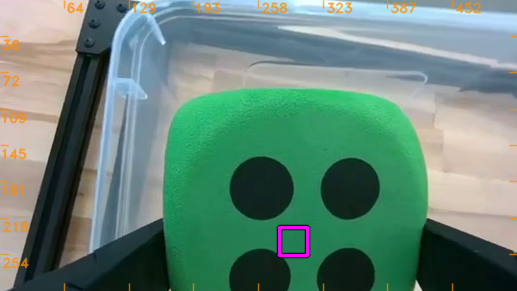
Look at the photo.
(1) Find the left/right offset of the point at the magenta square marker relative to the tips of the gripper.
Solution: left 0.2 centimetres
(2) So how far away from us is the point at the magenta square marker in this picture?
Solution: 8.5 centimetres
